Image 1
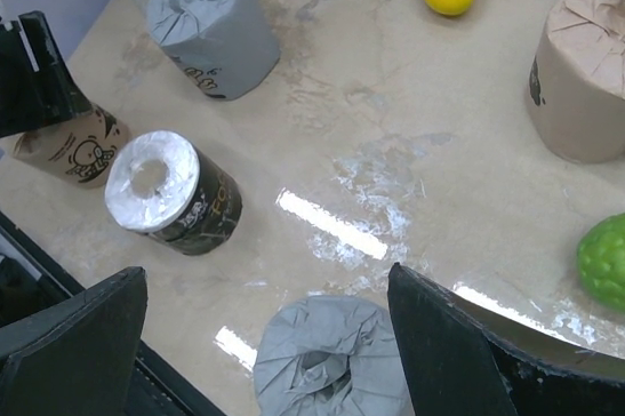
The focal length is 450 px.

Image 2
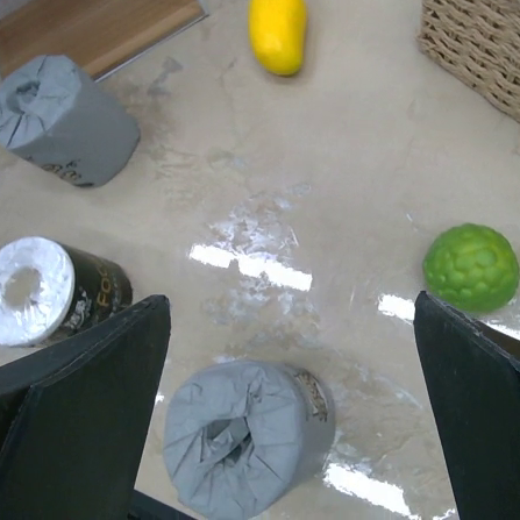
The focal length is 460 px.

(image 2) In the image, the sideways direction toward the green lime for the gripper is right.
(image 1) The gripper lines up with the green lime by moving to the right.
